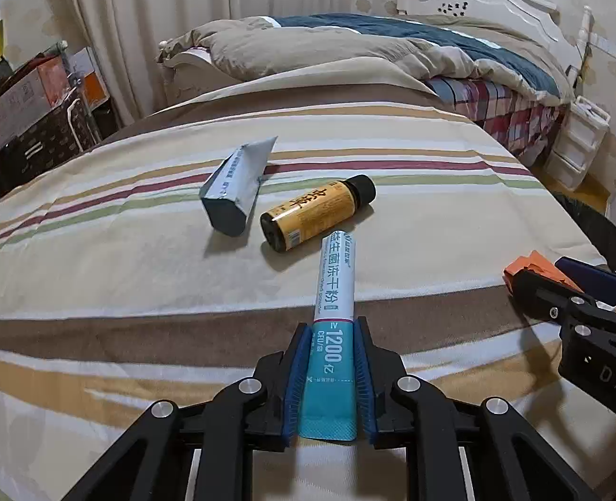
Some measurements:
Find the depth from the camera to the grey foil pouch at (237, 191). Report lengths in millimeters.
160mm
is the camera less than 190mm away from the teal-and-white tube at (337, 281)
yes
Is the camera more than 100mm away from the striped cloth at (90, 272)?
yes
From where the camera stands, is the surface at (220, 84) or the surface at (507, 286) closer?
the surface at (507, 286)
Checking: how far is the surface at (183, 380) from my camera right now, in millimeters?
114mm
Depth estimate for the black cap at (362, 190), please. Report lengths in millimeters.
166mm
